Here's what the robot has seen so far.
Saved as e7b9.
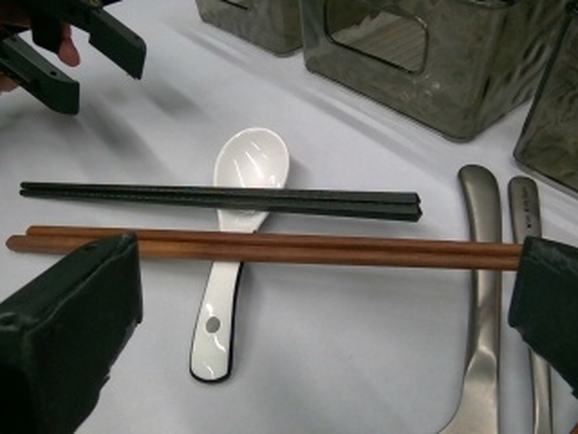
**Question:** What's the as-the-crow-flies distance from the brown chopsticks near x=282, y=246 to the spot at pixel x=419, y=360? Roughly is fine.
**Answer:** 68 millimetres.

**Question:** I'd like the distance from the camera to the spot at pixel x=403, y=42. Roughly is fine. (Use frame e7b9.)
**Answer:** 252 millimetres.

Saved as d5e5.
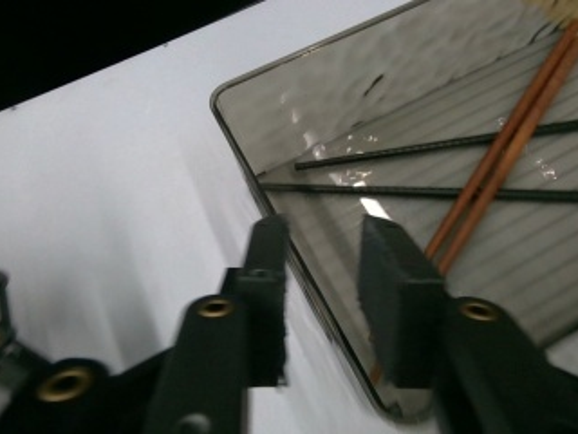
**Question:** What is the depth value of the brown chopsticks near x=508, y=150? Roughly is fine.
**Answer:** 221 millimetres.

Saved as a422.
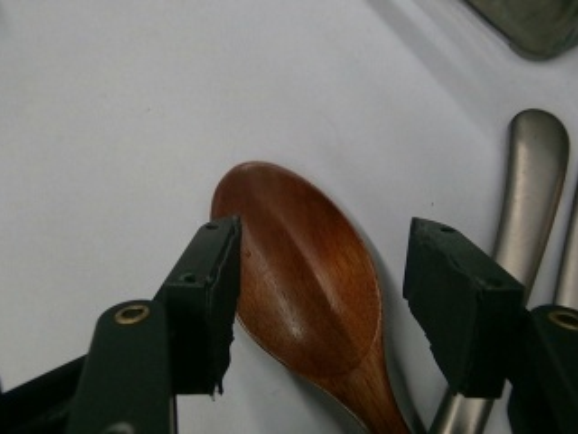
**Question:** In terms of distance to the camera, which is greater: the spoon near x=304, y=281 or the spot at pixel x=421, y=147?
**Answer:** The spot at pixel x=421, y=147.

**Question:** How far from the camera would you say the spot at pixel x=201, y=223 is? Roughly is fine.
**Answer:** 130 millimetres.

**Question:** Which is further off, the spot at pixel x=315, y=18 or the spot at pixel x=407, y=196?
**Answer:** The spot at pixel x=315, y=18.

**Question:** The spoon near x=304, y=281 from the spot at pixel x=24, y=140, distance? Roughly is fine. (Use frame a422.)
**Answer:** 134 millimetres.

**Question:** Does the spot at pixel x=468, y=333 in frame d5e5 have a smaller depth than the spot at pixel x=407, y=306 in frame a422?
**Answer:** Yes.

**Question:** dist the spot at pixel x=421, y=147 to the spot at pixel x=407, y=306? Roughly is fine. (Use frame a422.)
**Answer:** 57 millimetres.

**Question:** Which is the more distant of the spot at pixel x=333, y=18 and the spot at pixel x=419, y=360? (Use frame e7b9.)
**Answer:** The spot at pixel x=333, y=18.

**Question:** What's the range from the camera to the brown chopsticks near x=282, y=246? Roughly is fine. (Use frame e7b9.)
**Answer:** 165 millimetres.

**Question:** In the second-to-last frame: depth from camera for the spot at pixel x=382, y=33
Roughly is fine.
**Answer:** 200 millimetres.

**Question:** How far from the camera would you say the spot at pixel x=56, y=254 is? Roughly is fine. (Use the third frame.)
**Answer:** 135 millimetres.

